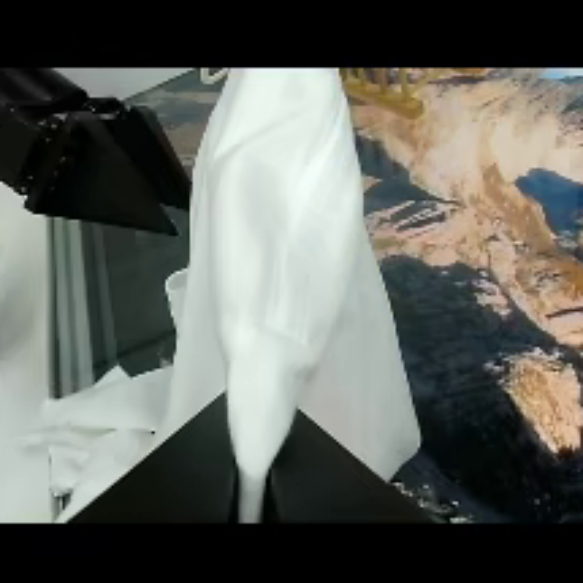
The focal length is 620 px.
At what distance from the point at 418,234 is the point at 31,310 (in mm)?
495

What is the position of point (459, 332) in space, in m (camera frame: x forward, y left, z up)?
(0.702, -0.186, -0.046)

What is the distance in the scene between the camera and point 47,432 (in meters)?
0.574

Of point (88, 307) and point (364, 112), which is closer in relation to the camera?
point (88, 307)

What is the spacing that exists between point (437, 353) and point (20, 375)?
45.1 centimetres

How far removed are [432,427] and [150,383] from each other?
281 mm

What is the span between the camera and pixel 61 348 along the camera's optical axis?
65.9 cm

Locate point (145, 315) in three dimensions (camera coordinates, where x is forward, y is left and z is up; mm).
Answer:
(664, 159, -26)

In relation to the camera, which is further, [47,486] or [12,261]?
[12,261]

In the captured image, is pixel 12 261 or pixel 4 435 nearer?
pixel 4 435

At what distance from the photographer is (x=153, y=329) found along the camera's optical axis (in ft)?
2.119

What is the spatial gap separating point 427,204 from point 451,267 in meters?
0.126

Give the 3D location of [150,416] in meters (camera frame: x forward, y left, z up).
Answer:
(0.526, 0.122, -0.108)

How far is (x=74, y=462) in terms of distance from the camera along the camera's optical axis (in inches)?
21.07

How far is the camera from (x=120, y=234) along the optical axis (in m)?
0.790

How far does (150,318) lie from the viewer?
659mm

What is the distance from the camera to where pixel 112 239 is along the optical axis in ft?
2.578

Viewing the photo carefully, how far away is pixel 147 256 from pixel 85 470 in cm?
29.9

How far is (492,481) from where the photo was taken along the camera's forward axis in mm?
568

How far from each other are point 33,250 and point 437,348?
1.742 ft

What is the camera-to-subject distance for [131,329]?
2.146 feet
